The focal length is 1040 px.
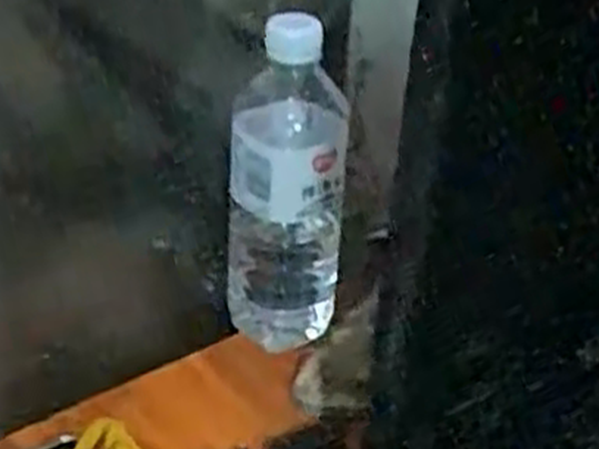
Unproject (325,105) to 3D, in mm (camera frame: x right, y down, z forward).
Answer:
(16, -73, 656)

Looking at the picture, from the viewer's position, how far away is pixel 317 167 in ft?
2.00

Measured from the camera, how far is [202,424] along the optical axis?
631mm

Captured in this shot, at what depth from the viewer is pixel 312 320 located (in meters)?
0.68

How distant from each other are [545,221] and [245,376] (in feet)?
0.76

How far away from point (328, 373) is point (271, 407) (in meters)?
0.04

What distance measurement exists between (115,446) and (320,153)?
230 mm

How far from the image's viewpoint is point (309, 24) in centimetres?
59.9

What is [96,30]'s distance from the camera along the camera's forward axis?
623 millimetres

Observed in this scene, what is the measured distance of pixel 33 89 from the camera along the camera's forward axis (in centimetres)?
66.0

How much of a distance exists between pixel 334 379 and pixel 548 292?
0.18 m

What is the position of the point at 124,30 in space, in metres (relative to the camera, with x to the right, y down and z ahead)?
(-0.103, -0.113, 0.623)

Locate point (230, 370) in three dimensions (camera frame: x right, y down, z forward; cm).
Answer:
(-4.3, 9.1, 64.7)

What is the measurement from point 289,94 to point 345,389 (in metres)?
0.18

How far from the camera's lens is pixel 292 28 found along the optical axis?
1.936 feet

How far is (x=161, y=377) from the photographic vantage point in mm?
641

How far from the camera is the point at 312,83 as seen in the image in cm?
63.9
